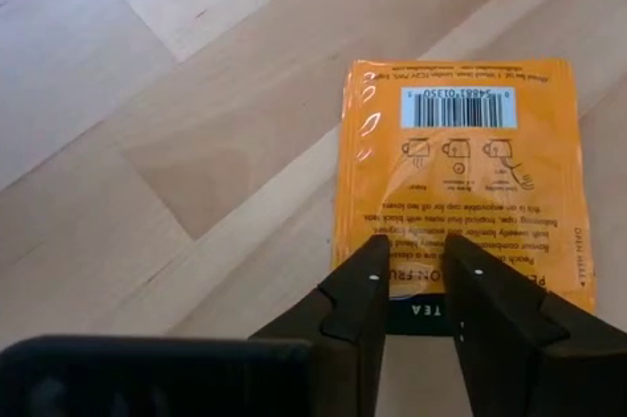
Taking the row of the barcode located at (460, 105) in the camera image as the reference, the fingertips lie below it.
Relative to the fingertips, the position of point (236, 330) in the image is lower.
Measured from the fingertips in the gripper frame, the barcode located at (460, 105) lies 1 cm to the right, 4 cm up and 1 cm forward.
